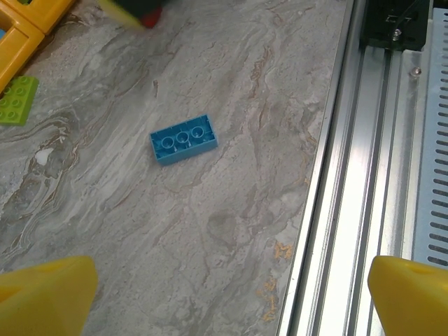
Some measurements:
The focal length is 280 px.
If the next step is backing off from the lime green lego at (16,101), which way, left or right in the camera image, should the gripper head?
Right
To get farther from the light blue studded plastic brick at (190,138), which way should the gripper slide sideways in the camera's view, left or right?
Right
